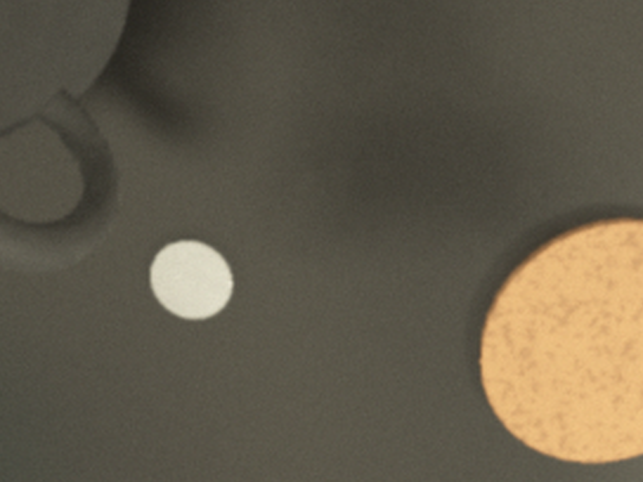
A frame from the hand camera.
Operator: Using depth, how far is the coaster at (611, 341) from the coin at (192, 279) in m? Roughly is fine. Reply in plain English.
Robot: Around 0.13 metres, point to point.
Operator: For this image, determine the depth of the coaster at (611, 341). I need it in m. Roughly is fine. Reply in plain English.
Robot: Approximately 0.21 metres.
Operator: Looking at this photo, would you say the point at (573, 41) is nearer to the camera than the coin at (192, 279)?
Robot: yes
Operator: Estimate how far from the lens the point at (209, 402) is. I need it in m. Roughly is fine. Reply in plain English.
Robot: 0.23 metres or so.
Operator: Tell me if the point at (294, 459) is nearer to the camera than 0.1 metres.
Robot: no
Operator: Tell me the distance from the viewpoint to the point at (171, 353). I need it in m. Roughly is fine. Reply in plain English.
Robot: Approximately 0.23 metres.
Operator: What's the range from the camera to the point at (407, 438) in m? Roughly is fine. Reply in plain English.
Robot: Roughly 0.23 metres from the viewpoint.
